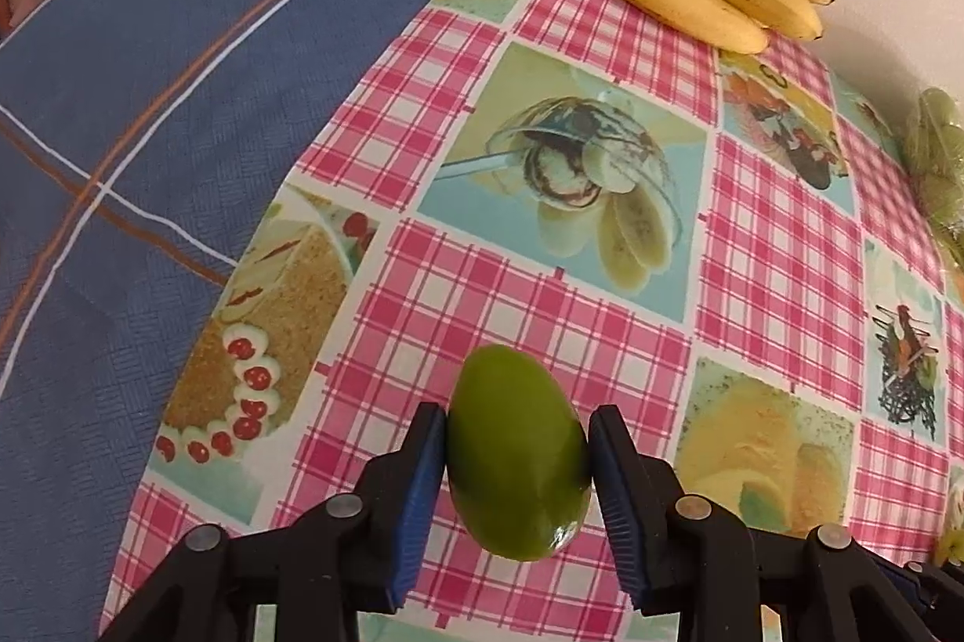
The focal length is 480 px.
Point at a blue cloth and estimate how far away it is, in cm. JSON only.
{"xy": [152, 91], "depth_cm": 16.7}
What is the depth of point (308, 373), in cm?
14.8
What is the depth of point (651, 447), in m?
0.171
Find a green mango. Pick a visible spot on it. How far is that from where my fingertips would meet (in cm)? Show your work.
Where the fingertips would meet: at (512, 414), depth: about 13.1 cm
Green mango: at (518, 455), depth: about 10.7 cm
Forward = object depth - fingertip depth = 10.7 - 13.1 = -2.4 cm
Right of the fingertips: about 0.2 cm
Down from the fingertips: about 0.4 cm
Distance = sqrt(forward^2 + right^2 + down^2) = sqrt((-2.4)^2 + 0.2^2 + 0.4^2) = 2.4 cm
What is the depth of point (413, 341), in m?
0.162
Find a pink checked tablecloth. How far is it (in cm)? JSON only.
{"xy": [583, 286], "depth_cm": 18.6}
